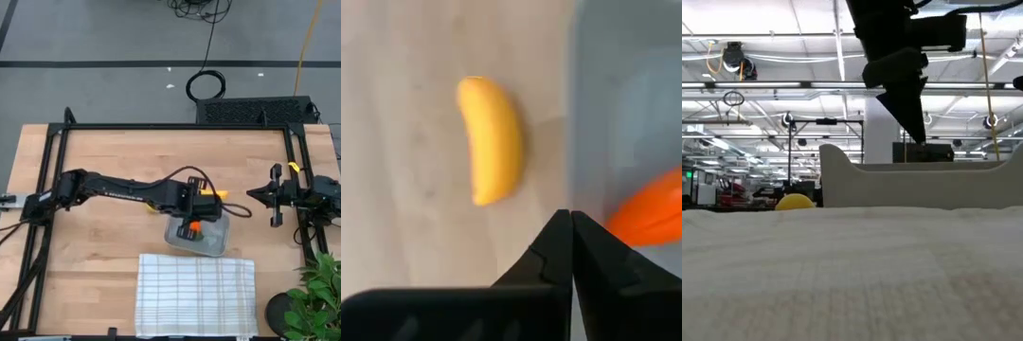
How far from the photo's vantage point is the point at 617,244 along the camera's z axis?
0.076 metres

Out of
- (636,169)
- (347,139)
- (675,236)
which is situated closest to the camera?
(675,236)

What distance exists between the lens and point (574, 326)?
212 mm

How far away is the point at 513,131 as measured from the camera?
20.6cm

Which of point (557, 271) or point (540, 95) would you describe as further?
point (540, 95)

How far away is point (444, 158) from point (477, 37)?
9.8 cm

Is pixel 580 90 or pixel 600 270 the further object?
pixel 580 90

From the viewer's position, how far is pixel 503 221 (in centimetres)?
23.5

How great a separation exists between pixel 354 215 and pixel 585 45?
0.856ft

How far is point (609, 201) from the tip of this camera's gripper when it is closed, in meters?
0.099

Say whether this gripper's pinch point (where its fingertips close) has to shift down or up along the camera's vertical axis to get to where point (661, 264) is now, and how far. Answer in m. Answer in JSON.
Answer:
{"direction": "down", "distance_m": 0.039}

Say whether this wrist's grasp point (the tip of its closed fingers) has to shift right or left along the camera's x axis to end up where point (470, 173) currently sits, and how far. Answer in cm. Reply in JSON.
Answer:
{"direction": "left", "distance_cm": 5.4}

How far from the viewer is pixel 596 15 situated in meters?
0.195

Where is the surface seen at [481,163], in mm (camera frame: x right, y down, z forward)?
(-19, -5, 210)

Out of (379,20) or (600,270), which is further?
(379,20)

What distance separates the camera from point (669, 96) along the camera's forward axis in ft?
0.575

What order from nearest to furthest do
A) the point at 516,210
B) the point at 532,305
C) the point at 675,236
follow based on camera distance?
the point at 532,305 < the point at 675,236 < the point at 516,210

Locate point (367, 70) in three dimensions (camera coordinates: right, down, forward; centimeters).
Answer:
(-12.8, -9.0, 29.1)

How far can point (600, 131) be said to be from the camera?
19.8 cm

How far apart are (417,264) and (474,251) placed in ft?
0.204

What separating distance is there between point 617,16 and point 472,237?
0.621ft

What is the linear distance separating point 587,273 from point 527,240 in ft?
0.497

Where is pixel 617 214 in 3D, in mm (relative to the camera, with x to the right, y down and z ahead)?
(63, 26, 175)

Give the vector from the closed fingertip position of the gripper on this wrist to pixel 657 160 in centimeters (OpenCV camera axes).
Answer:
(6.8, -2.6, 7.3)

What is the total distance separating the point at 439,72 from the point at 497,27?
0.196ft

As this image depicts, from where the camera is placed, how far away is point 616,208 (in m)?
0.196

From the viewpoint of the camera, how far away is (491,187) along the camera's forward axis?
0.696 ft
